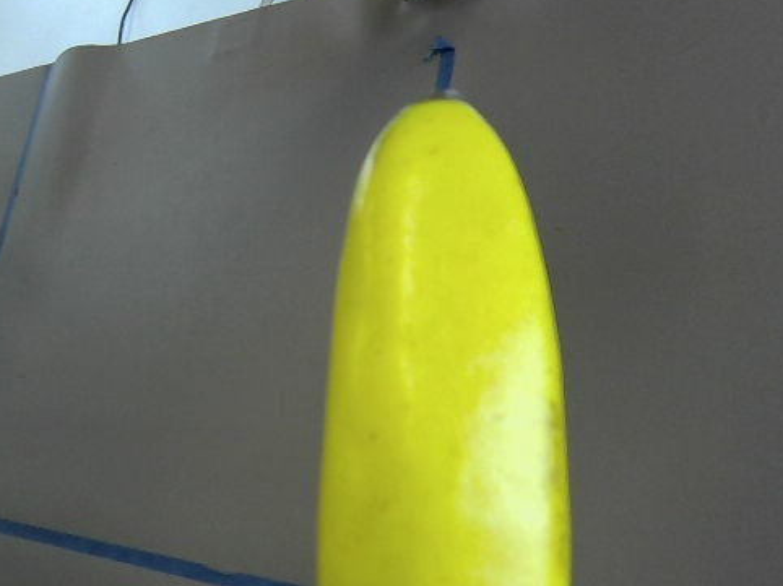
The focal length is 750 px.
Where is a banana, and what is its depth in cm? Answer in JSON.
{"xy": [445, 518], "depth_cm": 9.4}
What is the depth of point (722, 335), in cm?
33.8
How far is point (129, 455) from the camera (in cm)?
49.4
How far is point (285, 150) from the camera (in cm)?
50.5
